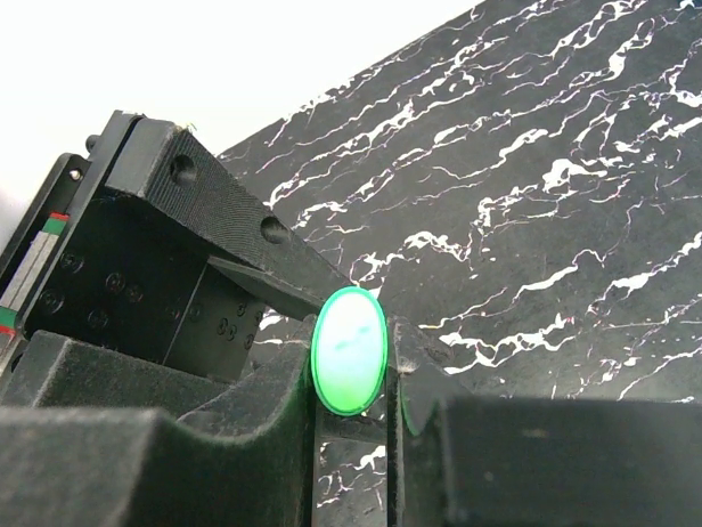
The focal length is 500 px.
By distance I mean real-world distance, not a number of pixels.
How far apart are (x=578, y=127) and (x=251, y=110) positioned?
1.276 feet

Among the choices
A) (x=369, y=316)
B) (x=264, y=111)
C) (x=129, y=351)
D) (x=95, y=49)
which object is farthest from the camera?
(x=264, y=111)

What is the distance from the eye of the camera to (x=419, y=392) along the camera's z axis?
0.09m

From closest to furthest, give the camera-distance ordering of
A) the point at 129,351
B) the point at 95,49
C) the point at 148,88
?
the point at 129,351 < the point at 95,49 < the point at 148,88

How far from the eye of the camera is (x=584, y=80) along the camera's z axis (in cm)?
49.3

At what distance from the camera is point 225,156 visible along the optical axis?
2.060ft

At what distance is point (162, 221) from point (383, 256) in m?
0.37

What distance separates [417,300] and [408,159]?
0.16 metres

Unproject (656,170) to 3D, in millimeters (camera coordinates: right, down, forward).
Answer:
(278, -84, 429)

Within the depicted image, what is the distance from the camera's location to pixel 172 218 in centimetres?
12.8

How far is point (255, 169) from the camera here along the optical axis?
0.60m

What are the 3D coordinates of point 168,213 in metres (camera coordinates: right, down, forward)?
(-0.046, -0.012, 0.127)

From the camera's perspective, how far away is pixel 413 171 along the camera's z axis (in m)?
0.52

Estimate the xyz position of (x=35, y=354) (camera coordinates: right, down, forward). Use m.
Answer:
(-0.067, 0.019, 0.109)

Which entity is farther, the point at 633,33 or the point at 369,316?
the point at 633,33

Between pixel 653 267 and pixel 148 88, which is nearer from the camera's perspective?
pixel 653 267

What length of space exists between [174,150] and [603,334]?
37.5 centimetres

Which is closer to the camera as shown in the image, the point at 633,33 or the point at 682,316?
the point at 682,316

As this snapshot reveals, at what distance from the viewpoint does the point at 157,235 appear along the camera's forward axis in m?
0.14

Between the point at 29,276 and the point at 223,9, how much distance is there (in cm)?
49.3

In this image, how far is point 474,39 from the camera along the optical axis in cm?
56.5

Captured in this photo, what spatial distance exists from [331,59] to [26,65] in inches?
12.53

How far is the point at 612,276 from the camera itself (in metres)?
0.41
